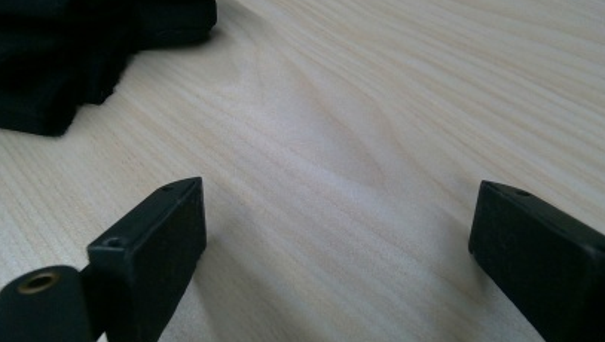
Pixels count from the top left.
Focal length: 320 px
the depth at pixel (327,82) in mm? 134 mm.
Is it the case that the glove at (64,43) is closer to the camera than pixel (402,247)? (yes/no) No.
Looking at this photo, what's the depth of pixel (240,216) in mm? 107 mm.
what is distance of pixel (479,308) to the camera
Give it in mm. 93 mm.
Please estimate how far pixel (474,150) lies from the glove at (64,43). Give it in mm. 159 mm.
What's the distance between pixel (479,308) and pixel (327,307) in mm? 44 mm.
